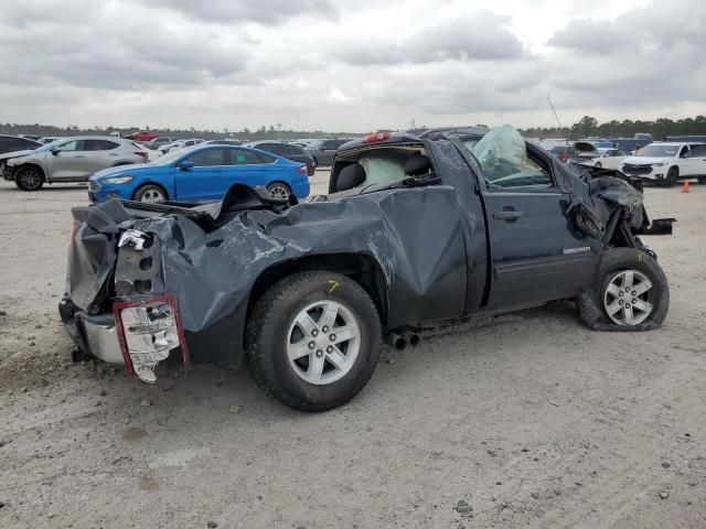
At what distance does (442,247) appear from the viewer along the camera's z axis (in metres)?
3.81

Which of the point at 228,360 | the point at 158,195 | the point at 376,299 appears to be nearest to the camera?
the point at 228,360

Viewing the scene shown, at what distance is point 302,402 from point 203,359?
0.62 m

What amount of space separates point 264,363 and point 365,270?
91 cm

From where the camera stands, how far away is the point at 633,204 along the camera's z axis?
4.79 metres

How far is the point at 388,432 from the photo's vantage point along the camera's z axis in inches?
129

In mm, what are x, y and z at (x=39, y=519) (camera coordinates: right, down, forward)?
(-1358, 1105, 2545)

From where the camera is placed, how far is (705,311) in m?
5.41

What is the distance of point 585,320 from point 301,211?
2.70 meters

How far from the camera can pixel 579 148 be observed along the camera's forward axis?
5.17 m

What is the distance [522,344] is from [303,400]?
2049 mm

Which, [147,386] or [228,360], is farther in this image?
[147,386]

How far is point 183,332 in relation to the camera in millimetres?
3051

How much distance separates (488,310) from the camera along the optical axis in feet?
13.7

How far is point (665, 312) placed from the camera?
4914 mm

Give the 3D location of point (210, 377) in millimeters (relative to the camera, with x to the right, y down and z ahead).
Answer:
(-978, 774, 4027)

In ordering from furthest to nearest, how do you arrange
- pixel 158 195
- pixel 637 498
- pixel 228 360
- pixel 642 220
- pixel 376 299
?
pixel 158 195
pixel 642 220
pixel 376 299
pixel 228 360
pixel 637 498

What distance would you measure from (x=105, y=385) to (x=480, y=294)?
259 cm

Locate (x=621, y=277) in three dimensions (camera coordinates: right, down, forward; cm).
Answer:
(219, 10, 479)

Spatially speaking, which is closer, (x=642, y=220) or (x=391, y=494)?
(x=391, y=494)

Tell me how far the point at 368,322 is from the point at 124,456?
59.6 inches

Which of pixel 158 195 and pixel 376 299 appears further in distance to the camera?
pixel 158 195

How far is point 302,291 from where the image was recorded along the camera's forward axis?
10.8ft
